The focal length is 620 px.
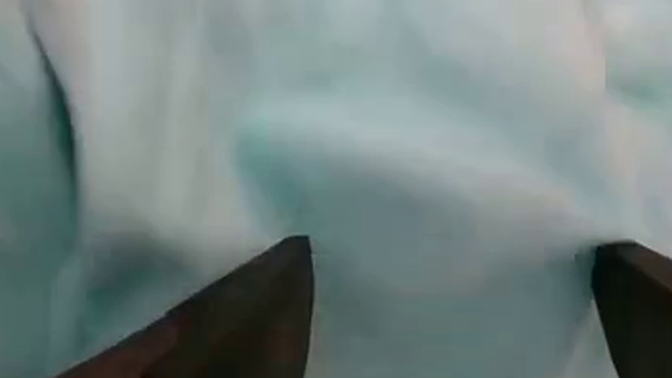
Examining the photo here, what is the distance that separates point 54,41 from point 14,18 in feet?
0.036

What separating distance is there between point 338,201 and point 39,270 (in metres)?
0.052

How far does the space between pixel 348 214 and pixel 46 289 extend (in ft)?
0.173

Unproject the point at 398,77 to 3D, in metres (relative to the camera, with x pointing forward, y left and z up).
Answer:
(0.124, -0.013, 0.023)

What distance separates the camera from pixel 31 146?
0.113m

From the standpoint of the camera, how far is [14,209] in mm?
111

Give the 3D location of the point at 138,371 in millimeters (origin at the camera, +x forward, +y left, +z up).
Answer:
(65, 19, -18)

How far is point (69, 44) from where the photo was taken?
4.48 inches

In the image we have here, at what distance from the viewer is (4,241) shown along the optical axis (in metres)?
0.110

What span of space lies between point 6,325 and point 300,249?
0.165 feet

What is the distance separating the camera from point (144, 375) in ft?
0.209

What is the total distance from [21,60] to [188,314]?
0.066m

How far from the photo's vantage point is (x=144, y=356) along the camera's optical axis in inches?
2.67

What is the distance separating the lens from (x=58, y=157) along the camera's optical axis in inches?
4.47

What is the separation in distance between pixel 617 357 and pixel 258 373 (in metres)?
0.056

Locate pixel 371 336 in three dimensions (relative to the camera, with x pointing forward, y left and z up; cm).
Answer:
(11.0, -0.7, -2.6)

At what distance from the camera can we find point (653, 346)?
0.271 ft

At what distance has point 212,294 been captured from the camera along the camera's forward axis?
8.4cm
